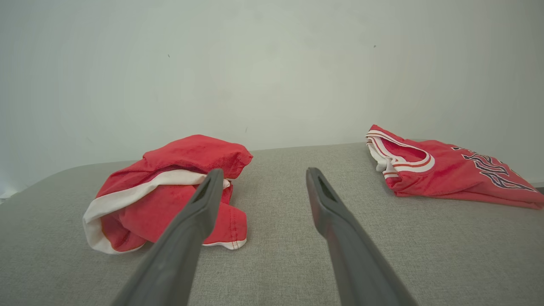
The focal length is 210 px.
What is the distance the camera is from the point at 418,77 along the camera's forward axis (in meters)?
0.570

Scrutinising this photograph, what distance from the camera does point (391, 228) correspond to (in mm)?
249

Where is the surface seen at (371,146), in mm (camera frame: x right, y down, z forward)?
(195, -42, 406)

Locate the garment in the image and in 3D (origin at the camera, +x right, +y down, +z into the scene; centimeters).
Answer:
(170, 195), at (-11.7, 3.1, 23.6)

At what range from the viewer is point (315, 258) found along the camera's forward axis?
22.7 cm

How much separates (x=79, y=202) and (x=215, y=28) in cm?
51.9

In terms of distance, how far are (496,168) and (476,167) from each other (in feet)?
0.137

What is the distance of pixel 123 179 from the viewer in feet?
0.775

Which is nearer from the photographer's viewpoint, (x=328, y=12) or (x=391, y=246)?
(x=391, y=246)

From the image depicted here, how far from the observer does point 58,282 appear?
23.3cm

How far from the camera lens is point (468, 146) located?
64.5 centimetres

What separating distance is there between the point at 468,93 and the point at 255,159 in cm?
64.9

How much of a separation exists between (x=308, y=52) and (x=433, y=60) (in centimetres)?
34.2

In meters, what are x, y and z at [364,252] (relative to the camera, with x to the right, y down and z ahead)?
(0.029, 0.027, 0.064)

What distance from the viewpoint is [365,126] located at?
2.104ft

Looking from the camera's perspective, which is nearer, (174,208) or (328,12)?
(174,208)

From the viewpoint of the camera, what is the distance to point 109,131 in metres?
0.707

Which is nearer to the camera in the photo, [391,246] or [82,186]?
[391,246]
